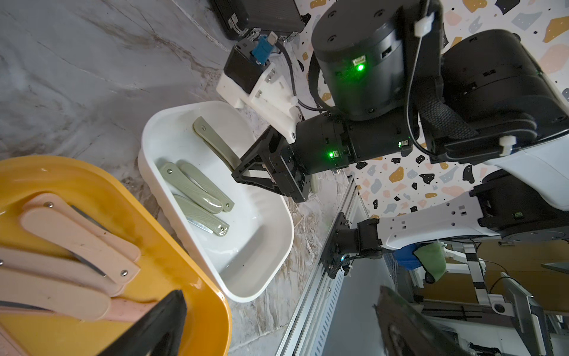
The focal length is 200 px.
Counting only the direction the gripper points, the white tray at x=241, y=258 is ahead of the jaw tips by 17.9 centimeters.
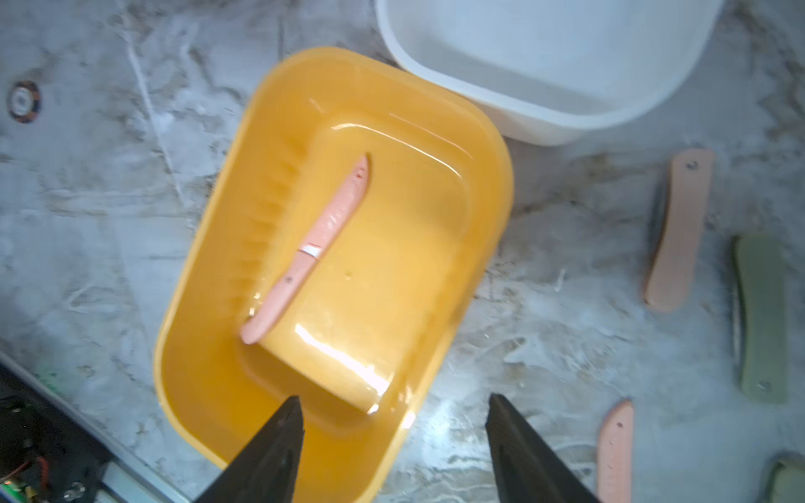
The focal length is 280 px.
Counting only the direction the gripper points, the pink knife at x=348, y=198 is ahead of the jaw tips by 14.9 centimeters.
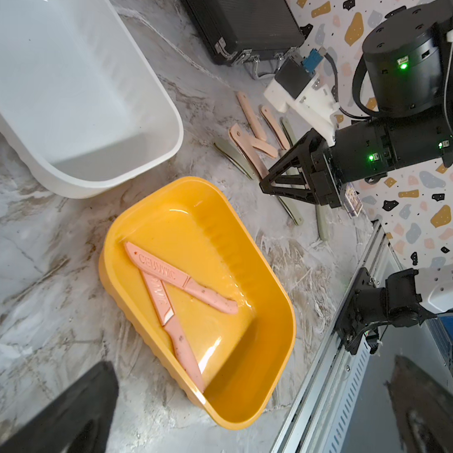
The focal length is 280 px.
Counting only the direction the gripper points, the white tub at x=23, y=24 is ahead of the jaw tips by 29.2 centimeters.
